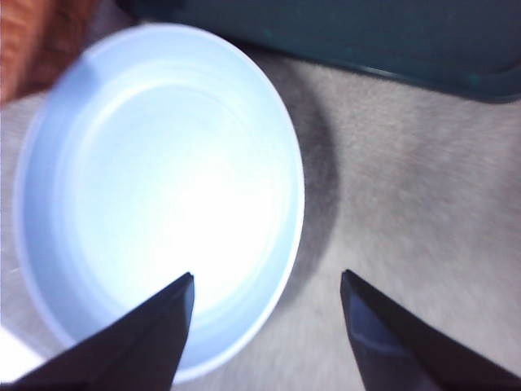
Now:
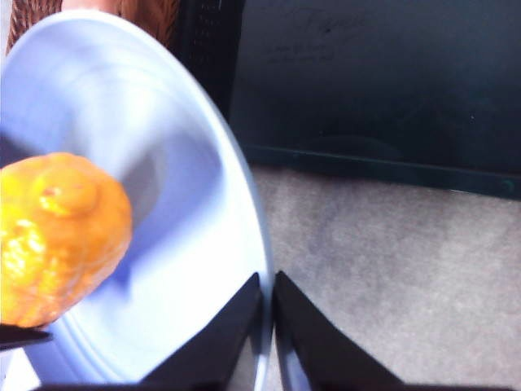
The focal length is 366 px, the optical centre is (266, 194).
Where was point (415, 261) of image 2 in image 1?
[370, 153]
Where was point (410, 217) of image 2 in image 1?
[373, 111]
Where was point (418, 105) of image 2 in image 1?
out of view
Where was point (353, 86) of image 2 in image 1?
out of view
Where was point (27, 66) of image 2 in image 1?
out of view
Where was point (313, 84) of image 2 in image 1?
out of view
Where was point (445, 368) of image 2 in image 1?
[379, 251]
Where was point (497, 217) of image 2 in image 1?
[453, 116]
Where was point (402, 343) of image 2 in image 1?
[342, 228]
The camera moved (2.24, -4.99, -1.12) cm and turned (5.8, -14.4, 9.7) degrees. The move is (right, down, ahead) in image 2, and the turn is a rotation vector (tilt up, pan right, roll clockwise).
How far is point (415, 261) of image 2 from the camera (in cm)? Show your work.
In image 1: (370, 153)
Lens distortion: small
Corrected for the turn = (370, 153) rotated by (-5.8, 14.4, -9.7) degrees = (471, 161)
Shift in y = 161 − 261 = -100 px
Pixels from centre = 161 − 194 = -33 px
Depth = (focal length × move down − pixels from centre × move ahead) / shift = (366 × (-4.99) − (-33) × (-1.12)) / (-100) = (-1826.34 − 36.96) / (-100) = -1863.3 / (-100) = 18.6 cm
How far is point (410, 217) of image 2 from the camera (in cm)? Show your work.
In image 1: (373, 111)
Lens distortion: small
Corrected for the turn = (373, 111) rotated by (-5.8, 14.4, -9.7) degrees = (465, 116)
Shift in y = 116 − 217 = -101 px
Pixels from centre = 116 − 194 = -78 px
Depth = (focal length × move down − pixels from centre × move ahead) / shift = (366 × (-4.99) − (-78) × (-1.12)) / (-101) = (-1826.34 − 87.36) / (-101) = -1913.7 / (-101) = 18.9 cm
